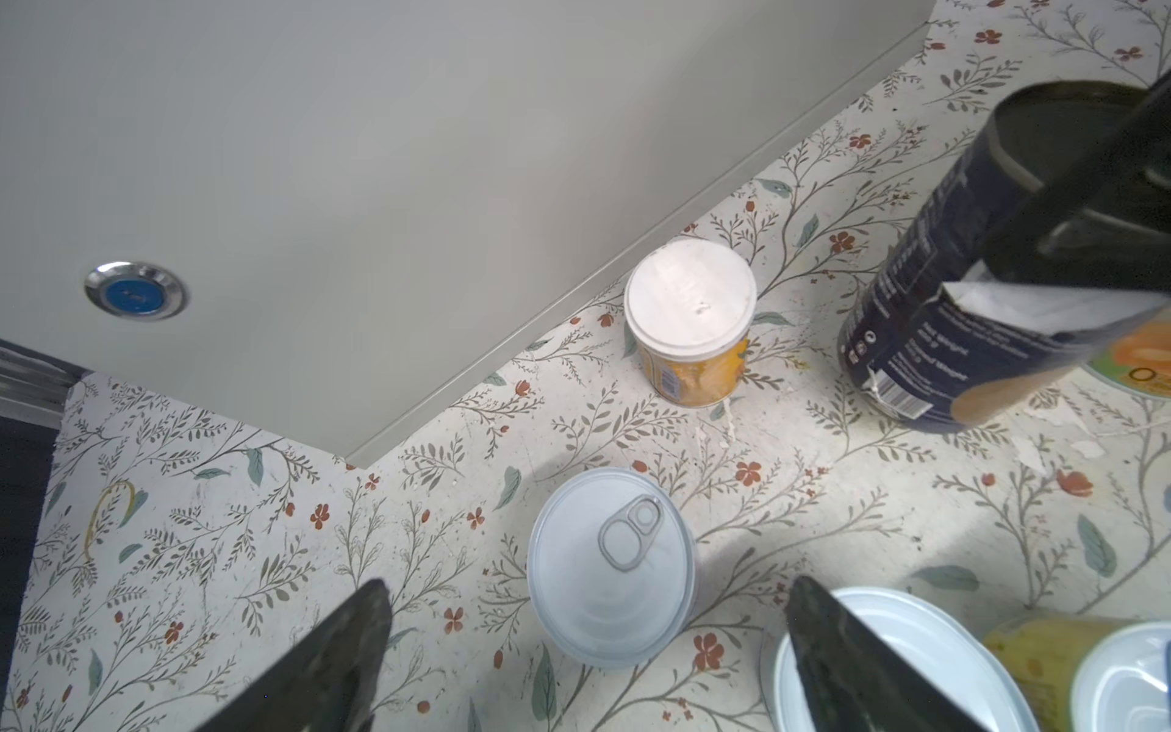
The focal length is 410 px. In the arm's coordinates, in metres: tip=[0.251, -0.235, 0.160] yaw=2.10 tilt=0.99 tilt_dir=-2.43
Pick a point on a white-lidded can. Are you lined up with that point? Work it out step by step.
White-lidded can: pixel (612, 545)
Where the gripper would land if it went straight down: (641, 605)
Error right in the image ~ -0.011 m
Error up in the image ~ 0.023 m
Image right, in the arm's axes = (cos(yaw), sin(yaw)) = (cos(2.10), sin(2.10)) = (-0.505, 0.863)
Image up, in the arm's axes = (-sin(yaw), cos(yaw)) = (-0.863, -0.505)
Move = error right * image right + error up * image up = -0.011 * (-0.505, 0.863) + 0.023 * (-0.863, -0.505) = (-0.014, -0.021) m
New position = tip + move = (0.251, -0.235) + (-0.014, -0.021) = (0.237, -0.256) m
Distance to move = sqrt((-0.014)**2 + (-0.021)**2) = 0.025 m
Lined up (within 0.02 m)? 0.025 >= 0.02, so no
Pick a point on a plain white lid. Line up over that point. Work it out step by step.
Plain white lid: pixel (693, 283)
Where the gripper would land if it went straight down: (641, 605)
Error right in the image ~ 0.040 m
Error up in the image ~ 0.135 m
Image right, in the arm's axes = (cos(yaw), sin(yaw)) = (cos(2.10), sin(2.10)) = (-0.505, 0.863)
Image up, in the arm's axes = (-sin(yaw), cos(yaw)) = (-0.863, -0.505)
Move = error right * image right + error up * image up = 0.040 * (-0.505, 0.863) + 0.135 * (-0.863, -0.505) = (-0.137, -0.034) m
New position = tip + move = (0.251, -0.235) + (-0.137, -0.034) = (0.114, -0.269) m
Distance to move = sqrt((-0.137)**2 + (-0.034)**2) = 0.141 m
Lined up before the move (within 0.02 m)? 0.141 >= 0.02, so no
